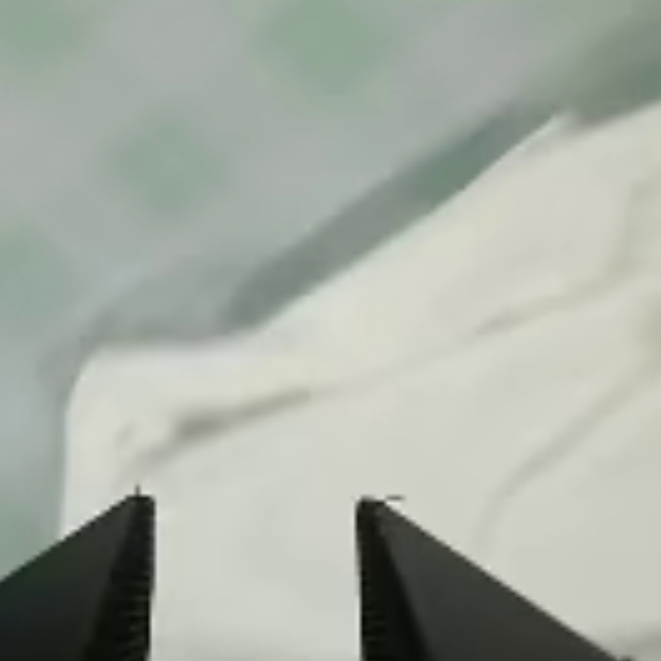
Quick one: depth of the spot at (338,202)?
about 16.6 inches

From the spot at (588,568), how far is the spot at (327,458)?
about 3.7 inches

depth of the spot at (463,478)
about 16.2 inches

